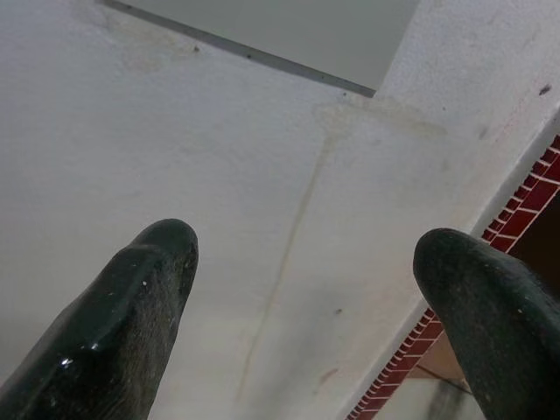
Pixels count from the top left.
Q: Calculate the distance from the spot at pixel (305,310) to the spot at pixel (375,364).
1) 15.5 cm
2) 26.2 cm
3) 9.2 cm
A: 2
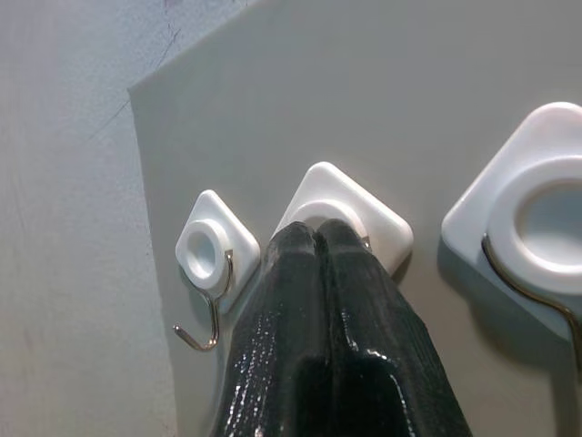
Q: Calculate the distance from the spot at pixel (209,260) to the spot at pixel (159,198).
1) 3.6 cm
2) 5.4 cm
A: 2
